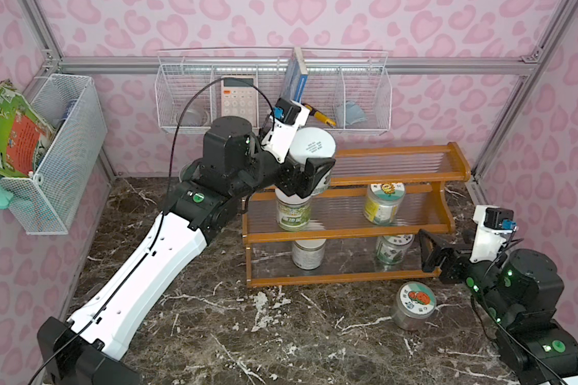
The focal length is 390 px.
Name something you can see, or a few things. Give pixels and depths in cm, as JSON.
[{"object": "white mesh side basket", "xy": [47, 201], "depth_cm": 74.2}, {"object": "green red snack bag", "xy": [15, 139], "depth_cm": 75.5}]
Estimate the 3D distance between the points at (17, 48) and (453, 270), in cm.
98.7
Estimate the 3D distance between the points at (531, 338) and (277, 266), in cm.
60.6
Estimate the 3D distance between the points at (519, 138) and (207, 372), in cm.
102.5
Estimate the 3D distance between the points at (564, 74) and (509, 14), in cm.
19.6
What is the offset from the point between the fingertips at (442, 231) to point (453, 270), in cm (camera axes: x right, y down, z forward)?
-2.1, 5.8, -8.7
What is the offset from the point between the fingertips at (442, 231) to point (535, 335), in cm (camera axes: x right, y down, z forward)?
3.4, 12.4, -20.3
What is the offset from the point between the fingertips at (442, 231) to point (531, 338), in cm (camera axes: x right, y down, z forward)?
2.5, 12.7, -20.9
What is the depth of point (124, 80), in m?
1.027
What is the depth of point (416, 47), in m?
0.965
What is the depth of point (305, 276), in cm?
101.0
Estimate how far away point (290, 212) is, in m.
0.851
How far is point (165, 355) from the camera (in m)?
0.876
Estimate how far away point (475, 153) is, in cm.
121.0
